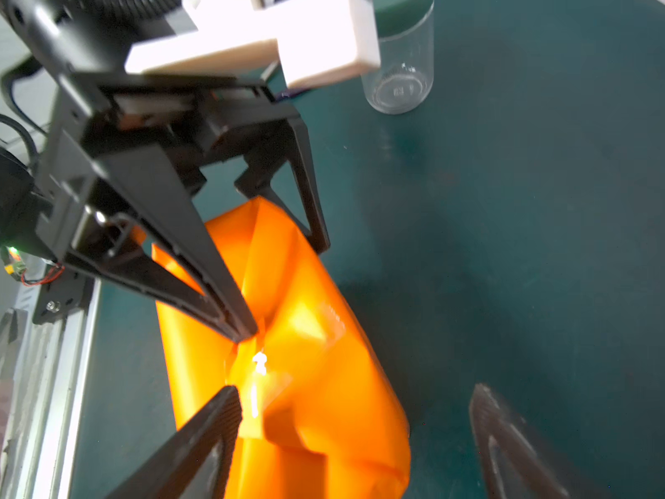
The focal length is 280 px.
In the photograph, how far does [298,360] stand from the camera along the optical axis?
11.7cm

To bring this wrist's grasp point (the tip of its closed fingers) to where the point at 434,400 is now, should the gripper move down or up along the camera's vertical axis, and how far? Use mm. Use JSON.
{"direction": "down", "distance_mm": 60}

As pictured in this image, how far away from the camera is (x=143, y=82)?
9.9cm

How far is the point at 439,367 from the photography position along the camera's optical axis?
0.734ft

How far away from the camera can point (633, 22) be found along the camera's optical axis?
0.30m

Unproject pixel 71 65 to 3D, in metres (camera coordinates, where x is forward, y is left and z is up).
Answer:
(0.107, 0.097, 0.063)

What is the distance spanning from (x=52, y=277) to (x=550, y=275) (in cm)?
54.2

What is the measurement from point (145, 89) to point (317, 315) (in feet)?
0.34

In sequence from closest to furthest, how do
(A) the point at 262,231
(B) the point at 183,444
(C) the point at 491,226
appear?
(B) the point at 183,444, (A) the point at 262,231, (C) the point at 491,226

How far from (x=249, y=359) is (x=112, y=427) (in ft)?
0.87

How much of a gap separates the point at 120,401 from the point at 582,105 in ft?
1.81

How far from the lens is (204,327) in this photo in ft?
0.44

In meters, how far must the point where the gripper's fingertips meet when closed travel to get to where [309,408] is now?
0.02

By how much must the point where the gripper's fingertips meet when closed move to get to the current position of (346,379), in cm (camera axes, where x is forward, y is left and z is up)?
(2.2, -0.1, -0.2)

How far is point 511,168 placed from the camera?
0.897 feet

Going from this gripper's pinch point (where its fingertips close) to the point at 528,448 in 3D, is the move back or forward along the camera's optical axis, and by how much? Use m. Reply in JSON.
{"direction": "back", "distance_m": 0.035}

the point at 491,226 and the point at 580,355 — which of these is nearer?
the point at 580,355

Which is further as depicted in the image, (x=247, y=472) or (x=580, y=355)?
(x=580, y=355)

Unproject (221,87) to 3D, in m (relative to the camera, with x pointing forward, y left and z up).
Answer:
(0.123, 0.048, 0.066)

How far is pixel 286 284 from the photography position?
129 mm

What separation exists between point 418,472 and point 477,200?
0.22 meters

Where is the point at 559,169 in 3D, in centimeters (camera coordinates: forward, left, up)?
(26.0, -22.0, 7.3)

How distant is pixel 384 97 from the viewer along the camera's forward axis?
12.17 inches

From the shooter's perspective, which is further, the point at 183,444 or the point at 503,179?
the point at 503,179

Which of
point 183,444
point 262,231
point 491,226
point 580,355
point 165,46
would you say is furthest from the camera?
point 491,226

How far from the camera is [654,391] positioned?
7.14 inches

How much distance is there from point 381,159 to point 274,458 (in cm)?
28.7
